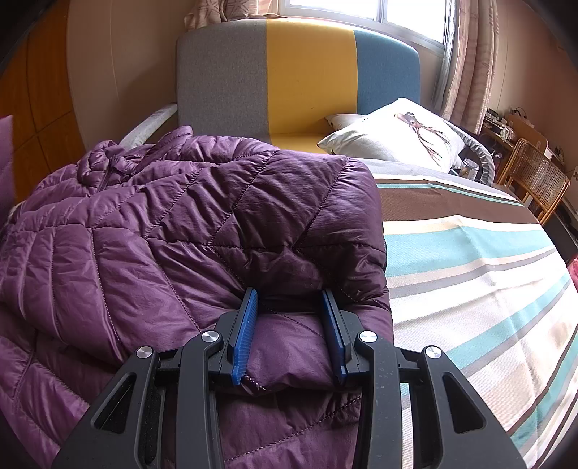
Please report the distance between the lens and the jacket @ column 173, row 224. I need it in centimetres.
13.3 cm
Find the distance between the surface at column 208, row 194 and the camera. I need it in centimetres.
14.4 cm
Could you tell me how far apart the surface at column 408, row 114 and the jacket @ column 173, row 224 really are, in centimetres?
74.7 cm
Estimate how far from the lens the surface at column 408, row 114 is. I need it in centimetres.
56.4 cm
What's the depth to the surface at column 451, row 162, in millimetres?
553 mm
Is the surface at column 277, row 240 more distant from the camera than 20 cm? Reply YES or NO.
NO
